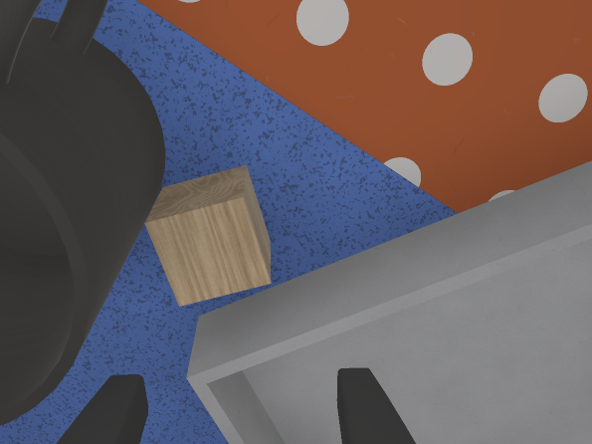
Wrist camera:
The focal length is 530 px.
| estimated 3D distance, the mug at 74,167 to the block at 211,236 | 0.06 m |
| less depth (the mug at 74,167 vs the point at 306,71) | the mug at 74,167 |
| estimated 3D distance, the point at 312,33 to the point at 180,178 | 0.07 m |
